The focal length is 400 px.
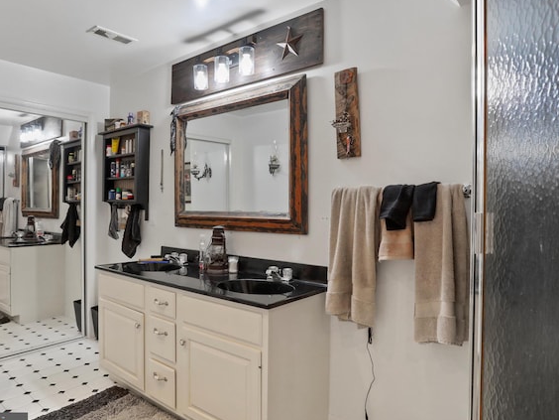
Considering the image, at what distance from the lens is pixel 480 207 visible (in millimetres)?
980

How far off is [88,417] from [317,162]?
198cm

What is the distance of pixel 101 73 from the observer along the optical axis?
11.3ft

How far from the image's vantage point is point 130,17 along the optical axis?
242 centimetres

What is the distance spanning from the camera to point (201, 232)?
9.51 ft

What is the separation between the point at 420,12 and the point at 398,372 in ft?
5.70

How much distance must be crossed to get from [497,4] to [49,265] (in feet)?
12.8

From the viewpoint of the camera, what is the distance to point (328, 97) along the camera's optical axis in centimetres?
221

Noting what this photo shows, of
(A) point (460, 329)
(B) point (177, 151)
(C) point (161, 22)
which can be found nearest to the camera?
(A) point (460, 329)

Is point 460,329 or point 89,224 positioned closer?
point 460,329

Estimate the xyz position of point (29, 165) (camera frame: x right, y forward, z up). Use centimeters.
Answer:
(-213, 333, 38)

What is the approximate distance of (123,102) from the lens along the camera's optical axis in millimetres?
3582

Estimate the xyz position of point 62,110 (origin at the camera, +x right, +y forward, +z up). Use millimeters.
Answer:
(-1907, 3442, 873)

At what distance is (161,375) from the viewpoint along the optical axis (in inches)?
91.2

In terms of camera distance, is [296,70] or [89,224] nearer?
[296,70]

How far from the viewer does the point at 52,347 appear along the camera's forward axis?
3.45 metres

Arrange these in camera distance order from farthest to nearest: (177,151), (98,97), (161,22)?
(98,97) → (177,151) → (161,22)

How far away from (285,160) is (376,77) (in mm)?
677

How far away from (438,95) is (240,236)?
1.45 metres

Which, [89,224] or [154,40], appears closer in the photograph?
[154,40]

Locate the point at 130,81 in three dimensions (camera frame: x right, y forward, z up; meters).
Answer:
(-1.33, 3.49, 1.14)

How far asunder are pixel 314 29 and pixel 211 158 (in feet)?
3.62

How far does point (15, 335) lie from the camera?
336 cm
